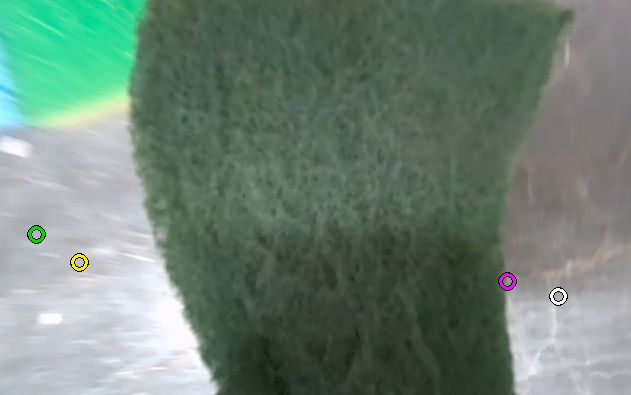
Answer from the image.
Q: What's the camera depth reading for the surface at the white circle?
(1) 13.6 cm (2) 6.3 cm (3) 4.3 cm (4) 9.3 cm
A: 1
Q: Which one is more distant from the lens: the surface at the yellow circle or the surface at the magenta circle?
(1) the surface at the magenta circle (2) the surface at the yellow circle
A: 2
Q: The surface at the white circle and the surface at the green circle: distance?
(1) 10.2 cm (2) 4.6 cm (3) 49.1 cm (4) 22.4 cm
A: 4
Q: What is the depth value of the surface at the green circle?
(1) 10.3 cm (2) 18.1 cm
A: 2
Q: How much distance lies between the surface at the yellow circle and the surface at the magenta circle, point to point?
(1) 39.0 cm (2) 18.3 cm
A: 2
